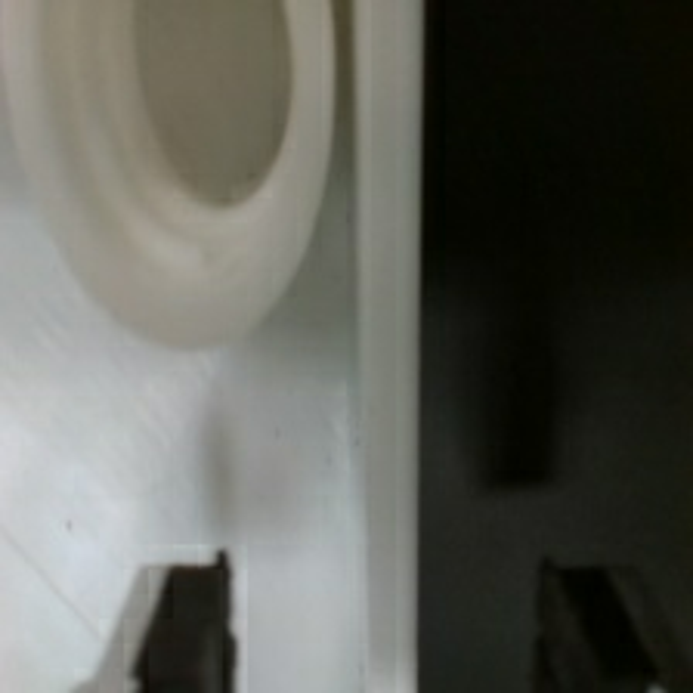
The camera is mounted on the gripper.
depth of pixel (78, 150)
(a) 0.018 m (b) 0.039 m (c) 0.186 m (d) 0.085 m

(d)

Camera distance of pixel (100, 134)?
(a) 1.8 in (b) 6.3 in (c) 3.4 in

(c)

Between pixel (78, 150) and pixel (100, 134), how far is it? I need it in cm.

0.4 cm

